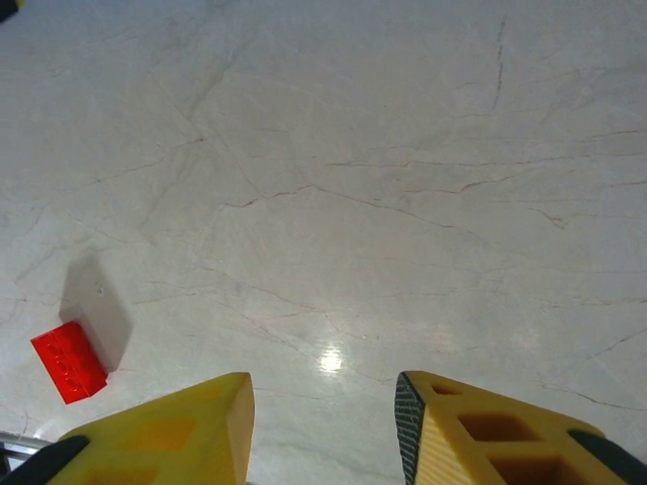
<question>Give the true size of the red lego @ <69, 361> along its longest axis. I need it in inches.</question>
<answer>2.5 inches or so.</answer>
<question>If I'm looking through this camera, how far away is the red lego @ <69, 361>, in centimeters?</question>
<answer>It's roughly 32.7 centimeters from the lens.</answer>
